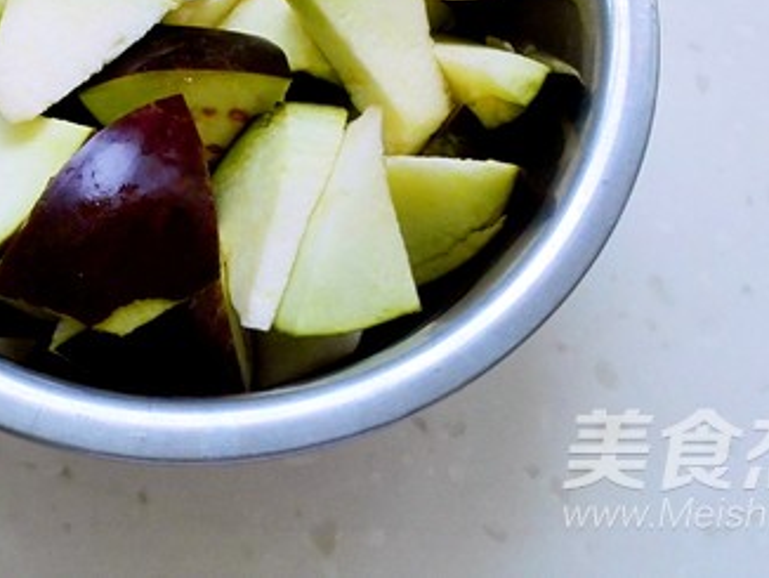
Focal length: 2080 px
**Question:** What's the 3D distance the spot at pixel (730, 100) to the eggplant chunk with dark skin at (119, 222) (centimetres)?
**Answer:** 19.3 cm

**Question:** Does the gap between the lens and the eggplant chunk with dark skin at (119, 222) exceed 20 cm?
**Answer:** Yep

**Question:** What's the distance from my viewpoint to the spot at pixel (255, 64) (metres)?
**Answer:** 0.441 m

